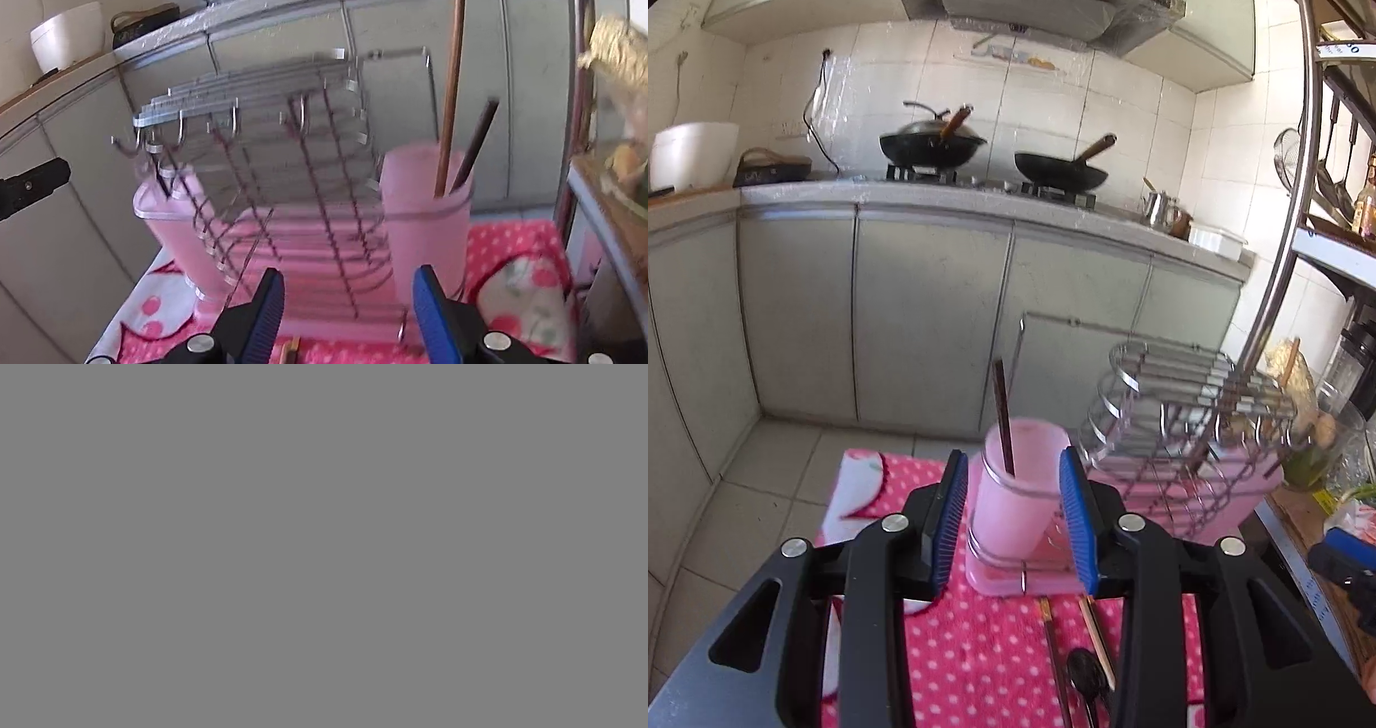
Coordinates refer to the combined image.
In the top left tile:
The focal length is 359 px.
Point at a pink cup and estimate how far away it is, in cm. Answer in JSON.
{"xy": [427, 221], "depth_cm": 20.7}
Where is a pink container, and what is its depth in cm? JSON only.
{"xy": [174, 227], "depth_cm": 27.0}
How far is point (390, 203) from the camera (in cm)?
20.8
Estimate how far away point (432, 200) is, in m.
0.200
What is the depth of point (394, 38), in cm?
83.1
